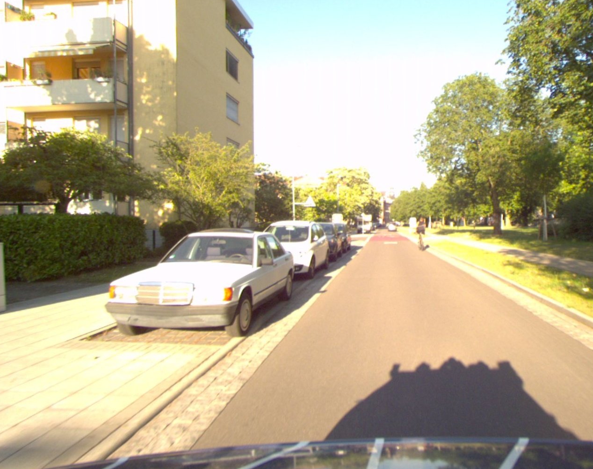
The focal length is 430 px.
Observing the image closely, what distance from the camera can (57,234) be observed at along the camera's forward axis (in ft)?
37.2

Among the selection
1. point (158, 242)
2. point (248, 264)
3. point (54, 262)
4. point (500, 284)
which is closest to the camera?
point (248, 264)

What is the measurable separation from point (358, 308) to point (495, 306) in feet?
8.55

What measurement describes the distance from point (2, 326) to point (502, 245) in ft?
73.4

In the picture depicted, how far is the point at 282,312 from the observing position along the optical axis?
8.25m

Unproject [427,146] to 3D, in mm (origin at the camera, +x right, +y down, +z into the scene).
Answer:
(9734, -6396, 29489)

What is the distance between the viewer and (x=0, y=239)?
1128 centimetres

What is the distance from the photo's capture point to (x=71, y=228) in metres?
11.8

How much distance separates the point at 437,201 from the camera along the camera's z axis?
59666 mm

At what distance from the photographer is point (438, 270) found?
1321 cm

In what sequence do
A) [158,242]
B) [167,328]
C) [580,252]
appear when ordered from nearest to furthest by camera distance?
[167,328]
[580,252]
[158,242]

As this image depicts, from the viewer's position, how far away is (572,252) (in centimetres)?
1488

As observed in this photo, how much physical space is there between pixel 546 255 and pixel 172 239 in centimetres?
1559

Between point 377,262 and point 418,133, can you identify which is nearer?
point 377,262

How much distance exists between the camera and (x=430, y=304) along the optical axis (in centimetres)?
791

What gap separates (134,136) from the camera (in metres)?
22.0

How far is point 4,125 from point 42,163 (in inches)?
570

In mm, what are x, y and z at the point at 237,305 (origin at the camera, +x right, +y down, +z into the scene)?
(-682, 926, 5825)

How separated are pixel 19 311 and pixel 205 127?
1725cm

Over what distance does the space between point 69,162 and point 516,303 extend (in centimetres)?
1118

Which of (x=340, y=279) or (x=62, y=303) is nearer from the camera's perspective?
(x=62, y=303)

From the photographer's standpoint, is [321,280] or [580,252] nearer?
[321,280]

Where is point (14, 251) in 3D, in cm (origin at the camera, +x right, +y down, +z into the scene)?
(-619, 37, 1127)
